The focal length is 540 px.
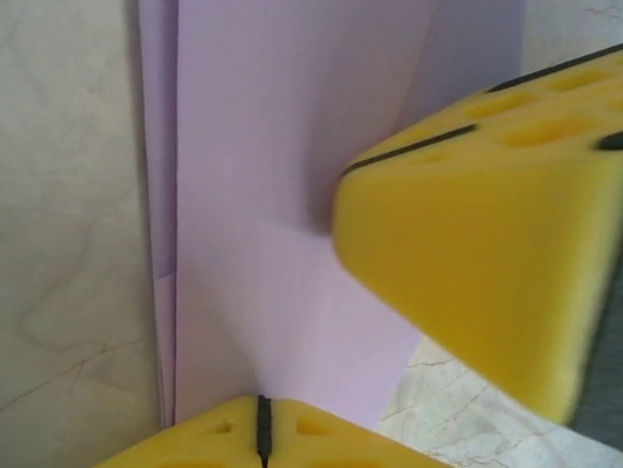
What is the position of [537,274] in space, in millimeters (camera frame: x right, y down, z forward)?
(26, 5, 64)

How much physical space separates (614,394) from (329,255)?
0.157ft

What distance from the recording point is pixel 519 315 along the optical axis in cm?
6.7

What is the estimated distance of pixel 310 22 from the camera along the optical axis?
0.271ft

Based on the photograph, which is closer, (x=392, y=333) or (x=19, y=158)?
(x=19, y=158)

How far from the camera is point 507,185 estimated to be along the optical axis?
0.064 metres

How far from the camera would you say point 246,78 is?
77mm

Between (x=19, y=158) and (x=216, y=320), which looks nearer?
(x=19, y=158)

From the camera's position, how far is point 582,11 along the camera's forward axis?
148 millimetres

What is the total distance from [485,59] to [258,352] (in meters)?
0.080

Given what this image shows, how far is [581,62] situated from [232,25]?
0.064 metres

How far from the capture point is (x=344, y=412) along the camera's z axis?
114mm

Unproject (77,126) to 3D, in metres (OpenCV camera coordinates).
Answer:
(-0.028, -0.013, 0.061)

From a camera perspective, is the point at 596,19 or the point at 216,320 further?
the point at 596,19

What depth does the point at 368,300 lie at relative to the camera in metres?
0.110

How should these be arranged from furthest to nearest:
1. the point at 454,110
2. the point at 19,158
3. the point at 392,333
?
the point at 392,333 → the point at 454,110 → the point at 19,158

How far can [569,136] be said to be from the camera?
72mm

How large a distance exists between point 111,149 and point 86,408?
35mm

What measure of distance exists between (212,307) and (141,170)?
0.082ft

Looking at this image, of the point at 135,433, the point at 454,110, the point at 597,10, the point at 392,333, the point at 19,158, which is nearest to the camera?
the point at 19,158

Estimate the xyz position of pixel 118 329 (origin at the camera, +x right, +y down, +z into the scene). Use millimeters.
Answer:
(-27, 13, 72)

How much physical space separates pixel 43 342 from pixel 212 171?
32 mm

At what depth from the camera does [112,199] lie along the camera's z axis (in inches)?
2.63
